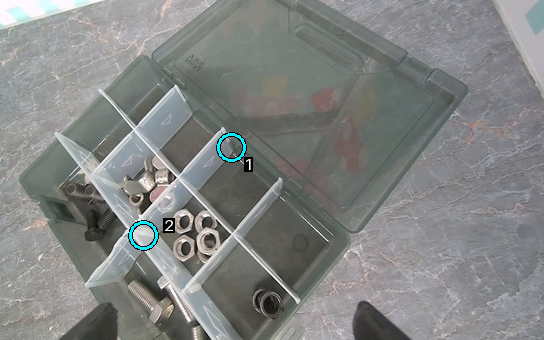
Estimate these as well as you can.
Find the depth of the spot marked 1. About 27 centimeters from the camera.
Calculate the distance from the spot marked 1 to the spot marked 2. Close to 13 centimeters.
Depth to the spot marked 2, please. I'd say 22 centimeters.
